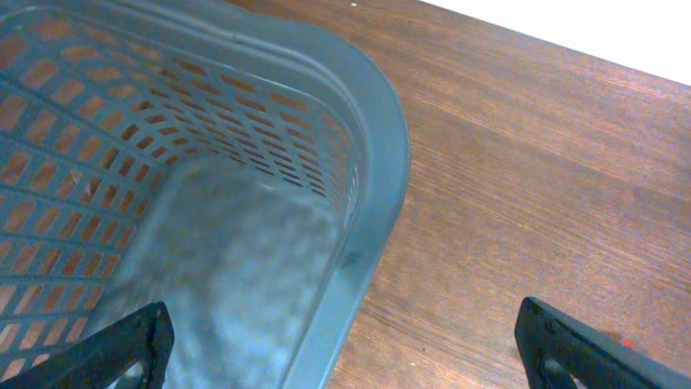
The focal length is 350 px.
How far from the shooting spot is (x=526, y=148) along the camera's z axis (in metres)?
0.434

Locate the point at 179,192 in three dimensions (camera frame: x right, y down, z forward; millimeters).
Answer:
(-204, -3, 428)

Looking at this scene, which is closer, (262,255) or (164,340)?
(164,340)

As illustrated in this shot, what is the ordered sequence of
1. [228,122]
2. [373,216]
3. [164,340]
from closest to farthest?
[164,340] < [373,216] < [228,122]

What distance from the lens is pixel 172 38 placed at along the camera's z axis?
0.602 ft

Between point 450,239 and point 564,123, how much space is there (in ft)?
0.680

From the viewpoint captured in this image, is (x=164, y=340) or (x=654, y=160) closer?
(x=164, y=340)

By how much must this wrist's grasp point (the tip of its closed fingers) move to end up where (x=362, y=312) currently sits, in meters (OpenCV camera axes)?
(0.019, 0.102, 0.311)

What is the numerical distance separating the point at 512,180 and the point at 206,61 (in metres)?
0.371

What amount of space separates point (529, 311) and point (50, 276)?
40.1 cm

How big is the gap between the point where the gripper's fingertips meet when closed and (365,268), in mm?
41

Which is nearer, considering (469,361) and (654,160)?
(469,361)

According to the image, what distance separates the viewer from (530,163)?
430mm

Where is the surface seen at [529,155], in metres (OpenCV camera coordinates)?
(0.227, -0.050, 0.432)

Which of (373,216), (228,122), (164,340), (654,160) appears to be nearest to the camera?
(164,340)

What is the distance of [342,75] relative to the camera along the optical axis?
0.498 ft

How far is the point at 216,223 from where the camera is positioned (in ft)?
1.361

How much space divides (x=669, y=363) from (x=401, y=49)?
47.7 cm

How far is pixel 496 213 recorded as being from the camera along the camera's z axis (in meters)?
0.420

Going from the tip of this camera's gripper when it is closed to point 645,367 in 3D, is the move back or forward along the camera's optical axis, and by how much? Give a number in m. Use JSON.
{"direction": "back", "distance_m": 0.032}

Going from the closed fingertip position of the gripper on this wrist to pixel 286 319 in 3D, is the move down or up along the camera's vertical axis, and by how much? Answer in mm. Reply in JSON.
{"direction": "down", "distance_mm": 102}

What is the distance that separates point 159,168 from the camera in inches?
16.20

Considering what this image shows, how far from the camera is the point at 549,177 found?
1.392ft

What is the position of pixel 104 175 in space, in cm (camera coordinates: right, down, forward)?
(-23.9, -2.0, 34.2)

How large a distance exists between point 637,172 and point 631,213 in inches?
2.05

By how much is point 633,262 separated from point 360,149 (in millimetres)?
415

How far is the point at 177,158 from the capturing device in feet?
1.396
